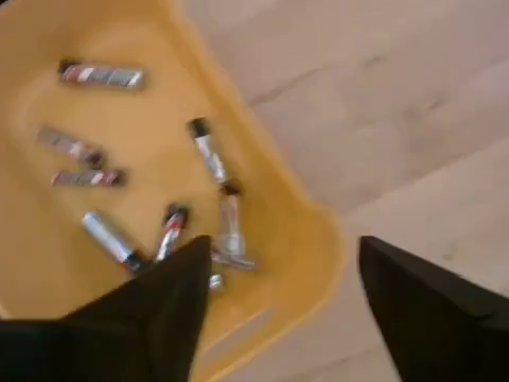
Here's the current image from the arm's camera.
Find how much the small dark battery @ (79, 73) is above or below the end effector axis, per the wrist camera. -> Up 0.054 meters
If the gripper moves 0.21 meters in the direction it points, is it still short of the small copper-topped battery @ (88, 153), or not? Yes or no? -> No
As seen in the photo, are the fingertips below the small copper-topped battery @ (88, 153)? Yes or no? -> Yes
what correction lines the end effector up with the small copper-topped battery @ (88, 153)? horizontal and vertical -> Left 0.116 meters; up 0.007 meters
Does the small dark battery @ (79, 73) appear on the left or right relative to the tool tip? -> Left
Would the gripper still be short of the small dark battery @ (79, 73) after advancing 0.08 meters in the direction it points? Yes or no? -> Yes
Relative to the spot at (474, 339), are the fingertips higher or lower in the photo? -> Higher
